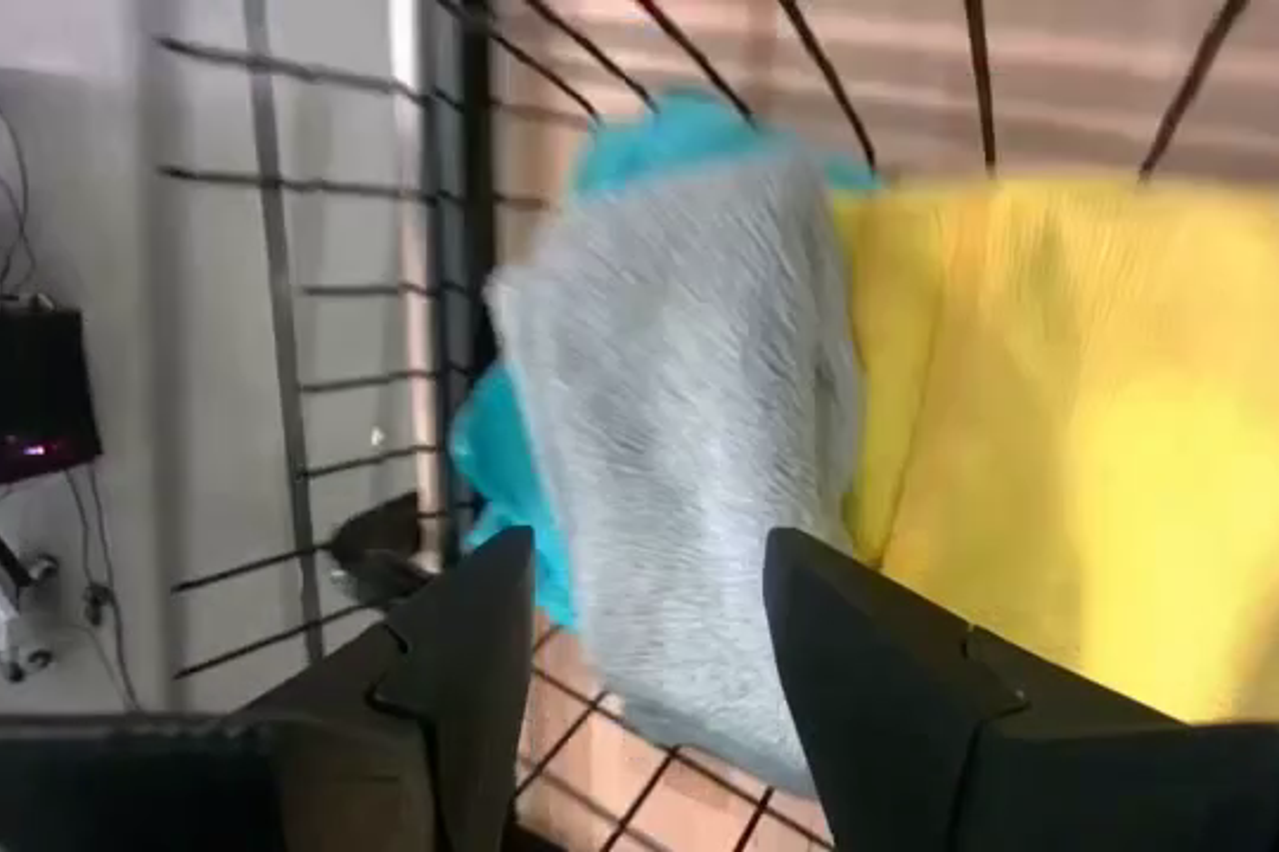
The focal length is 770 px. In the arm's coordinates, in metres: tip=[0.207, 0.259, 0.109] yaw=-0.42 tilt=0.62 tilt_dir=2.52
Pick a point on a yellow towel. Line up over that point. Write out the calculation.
Yellow towel: at (1083, 427)
Where the gripper would land: (839, 452)
Gap right in the image ≈ 0.045 m
Gap up in the image ≈ 0.008 m
Image right, in the arm's axes = (cos(yaw), sin(yaw)) = (cos(-0.42), sin(-0.42)) = (0.913, -0.408)
Image up, in the arm's axes = (-sin(yaw), cos(yaw)) = (0.408, 0.913)
Move = gap right · image right + gap up · image up = 0.045 · (0.913, -0.408) + 0.008 · (0.408, 0.913) = (0.044, -0.011) m
New position = tip + move = (0.207, 0.259) + (0.044, -0.011) = (0.251, 0.248) m
Length of the move = √(0.044² + (-0.011)²) = 0.045 m
Lined up before the move (within 0.02 m)? 0.045 ≥ 0.02, so no
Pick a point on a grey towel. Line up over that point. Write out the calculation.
Grey towel: at (695, 450)
Where the gripper would land: (839, 452)
Gap right in the image ≈ -0.025 m
Gap up in the image ≈ 0.001 m
Image right, in the arm's axes = (cos(yaw), sin(yaw)) = (cos(-0.42), sin(-0.42)) = (0.913, -0.408)
Image up, in the arm's axes = (-sin(yaw), cos(yaw)) = (0.408, 0.913)
Move = gap right · image right + gap up · image up = -0.025 · (0.913, -0.408) + 0.001 · (0.408, 0.913) = (-0.022, 0.011) m
New position = tip + move = (0.207, 0.259) + (-0.022, 0.011) = (0.185, 0.270) m
Length of the move = √((-0.022)² + 0.011²) = 0.025 m
Lined up before the move (within 0.02 m)? 0.025 ≥ 0.02, so no
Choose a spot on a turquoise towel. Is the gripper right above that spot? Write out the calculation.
Turquoise towel: at (517, 474)
Where the gripper would land: (839, 452)
Gap right in the image ≈ -0.094 m
Gap up in the image ≈ -0.020 m
Image right, in the arm's axes = (cos(yaw), sin(yaw)) = (cos(-0.42), sin(-0.42)) = (0.913, -0.408)
Image up, in the arm's axes = (-sin(yaw), cos(yaw)) = (0.408, 0.913)
Move = gap right · image right + gap up · image up = -0.094 · (0.913, -0.408) + (-0.020) · (0.408, 0.913) = (-0.094, 0.020) m
New position = tip + move = (0.207, 0.259) + (-0.094, 0.020) = (0.113, 0.279) m
Length of the move = √((-0.094)² + 0.020²) = 0.096 m
Lined up (within 0.02 m)? 0.096 ≥ 0.02, so no
